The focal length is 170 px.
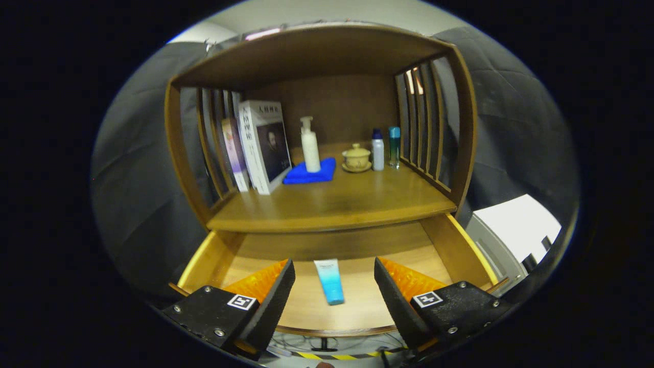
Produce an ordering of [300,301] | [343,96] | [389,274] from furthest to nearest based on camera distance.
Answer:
[343,96] > [300,301] > [389,274]

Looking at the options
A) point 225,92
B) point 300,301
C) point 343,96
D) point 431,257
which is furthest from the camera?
point 343,96

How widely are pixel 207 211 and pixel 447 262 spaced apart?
522 millimetres

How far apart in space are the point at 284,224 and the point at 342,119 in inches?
16.51

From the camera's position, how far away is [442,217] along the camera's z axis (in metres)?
0.281

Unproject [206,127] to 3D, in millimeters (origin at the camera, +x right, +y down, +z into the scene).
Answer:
(-304, -177, 294)

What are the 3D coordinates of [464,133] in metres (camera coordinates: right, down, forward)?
(0.221, -0.110, 0.195)

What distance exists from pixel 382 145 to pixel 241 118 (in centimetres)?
36.8

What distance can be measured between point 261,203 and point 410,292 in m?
0.358

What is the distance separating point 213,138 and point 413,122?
1.764 ft

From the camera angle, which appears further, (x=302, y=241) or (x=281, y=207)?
(x=302, y=241)

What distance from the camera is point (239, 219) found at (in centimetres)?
30.6

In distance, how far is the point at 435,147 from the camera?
0.327 m

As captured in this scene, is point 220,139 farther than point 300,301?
Yes

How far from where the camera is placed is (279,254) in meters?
0.350

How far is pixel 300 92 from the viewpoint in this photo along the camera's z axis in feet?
1.481

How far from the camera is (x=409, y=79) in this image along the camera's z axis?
13.01 inches

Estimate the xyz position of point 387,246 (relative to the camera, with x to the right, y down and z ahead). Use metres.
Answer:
(0.125, 0.143, 0.339)

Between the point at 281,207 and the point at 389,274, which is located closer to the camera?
the point at 389,274

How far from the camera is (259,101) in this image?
1.067 feet

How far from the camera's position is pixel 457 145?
0.808 m

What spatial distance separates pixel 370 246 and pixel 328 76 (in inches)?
22.85

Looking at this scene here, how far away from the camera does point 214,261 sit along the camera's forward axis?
0.265 meters
